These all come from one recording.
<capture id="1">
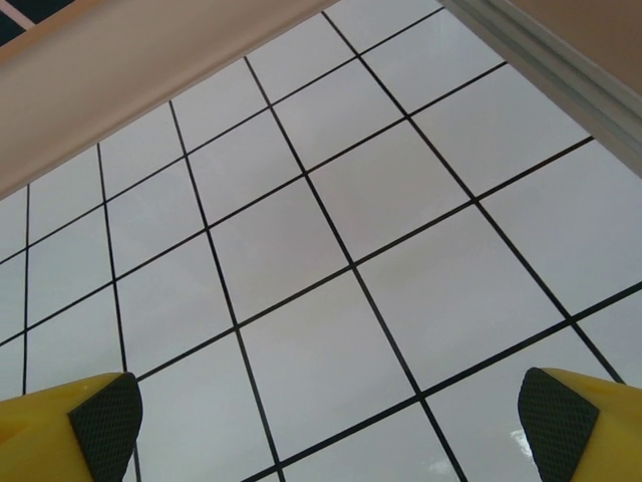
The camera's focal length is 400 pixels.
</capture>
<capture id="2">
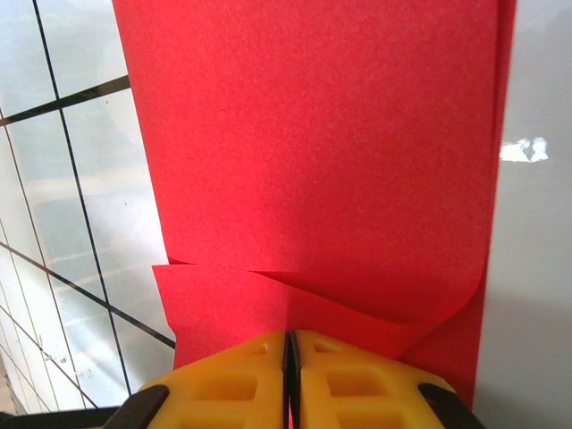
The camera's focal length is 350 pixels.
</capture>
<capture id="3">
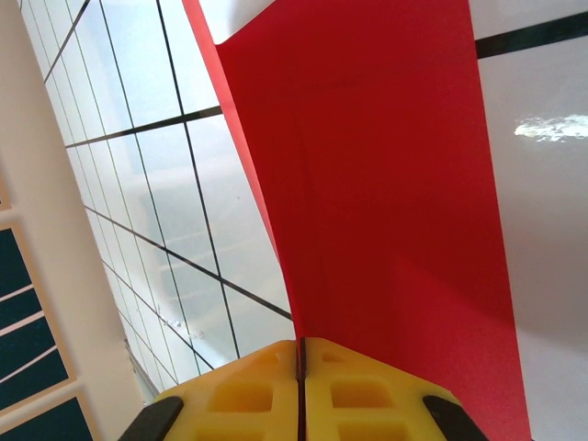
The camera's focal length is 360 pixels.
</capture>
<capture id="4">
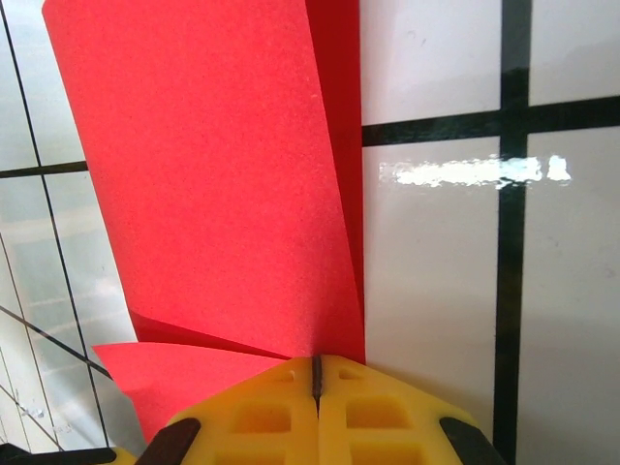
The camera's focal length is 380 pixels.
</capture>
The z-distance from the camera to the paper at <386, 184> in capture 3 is 102 mm.
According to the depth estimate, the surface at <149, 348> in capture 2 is 159 mm from the camera.
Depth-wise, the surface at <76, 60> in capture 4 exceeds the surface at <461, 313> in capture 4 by 54 mm.
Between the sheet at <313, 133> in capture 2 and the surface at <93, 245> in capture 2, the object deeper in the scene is the surface at <93, 245> in capture 2.
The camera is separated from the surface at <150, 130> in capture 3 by 252 mm.
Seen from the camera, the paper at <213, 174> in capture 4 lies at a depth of 97 mm.
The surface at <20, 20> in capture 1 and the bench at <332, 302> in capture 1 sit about 406 mm from each other.
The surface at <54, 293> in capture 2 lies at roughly 246 mm from the camera.
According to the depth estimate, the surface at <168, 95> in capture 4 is 100 mm from the camera.
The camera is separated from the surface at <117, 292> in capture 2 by 167 mm.
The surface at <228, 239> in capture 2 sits 100 mm from the camera.
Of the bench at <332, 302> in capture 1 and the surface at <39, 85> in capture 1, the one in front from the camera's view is the bench at <332, 302> in capture 1.
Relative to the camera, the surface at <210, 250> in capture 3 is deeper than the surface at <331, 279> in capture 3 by 95 mm.
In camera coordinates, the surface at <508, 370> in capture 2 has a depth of 60 mm.
